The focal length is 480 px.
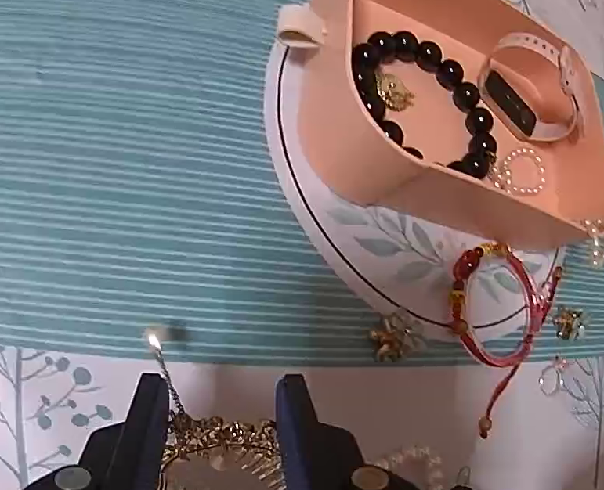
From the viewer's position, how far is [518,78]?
296 mm

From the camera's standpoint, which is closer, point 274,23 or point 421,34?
point 274,23

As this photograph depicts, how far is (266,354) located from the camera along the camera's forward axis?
7.34 inches

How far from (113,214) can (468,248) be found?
173mm

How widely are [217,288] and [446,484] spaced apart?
14.6 cm

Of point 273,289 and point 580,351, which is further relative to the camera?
point 580,351

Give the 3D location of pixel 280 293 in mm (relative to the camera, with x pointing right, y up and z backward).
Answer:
(-9, -20, -195)

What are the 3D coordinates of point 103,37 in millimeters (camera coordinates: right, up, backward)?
(-87, 96, -191)

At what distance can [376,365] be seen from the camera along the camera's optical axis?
204 millimetres

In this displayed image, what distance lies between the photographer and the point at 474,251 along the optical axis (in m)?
0.231

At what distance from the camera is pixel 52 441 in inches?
5.77

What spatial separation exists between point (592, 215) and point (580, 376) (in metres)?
0.098

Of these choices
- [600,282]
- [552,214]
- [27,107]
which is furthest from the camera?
[600,282]

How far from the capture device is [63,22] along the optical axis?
7.30 inches

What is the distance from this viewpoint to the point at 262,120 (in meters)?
0.211

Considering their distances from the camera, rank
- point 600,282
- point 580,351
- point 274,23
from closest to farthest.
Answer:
point 274,23
point 580,351
point 600,282

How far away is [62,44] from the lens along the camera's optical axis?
0.600ft

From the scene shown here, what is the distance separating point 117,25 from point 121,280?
120 millimetres

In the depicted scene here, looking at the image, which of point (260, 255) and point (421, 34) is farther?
point (421, 34)

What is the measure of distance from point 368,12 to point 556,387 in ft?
0.793

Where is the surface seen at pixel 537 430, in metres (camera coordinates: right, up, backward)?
(0.137, -0.102, -0.236)

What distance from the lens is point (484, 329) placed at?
23.3 centimetres

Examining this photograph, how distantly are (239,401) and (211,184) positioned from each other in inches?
3.48
